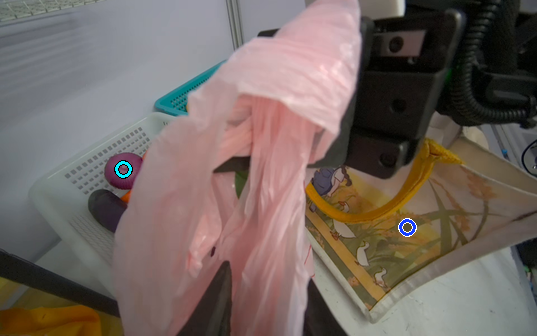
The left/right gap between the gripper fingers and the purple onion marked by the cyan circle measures 28 cm to the left.
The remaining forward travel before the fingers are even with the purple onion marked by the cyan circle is 28 cm.
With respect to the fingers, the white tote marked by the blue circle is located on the right.
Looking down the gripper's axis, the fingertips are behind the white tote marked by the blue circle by 11 cm.
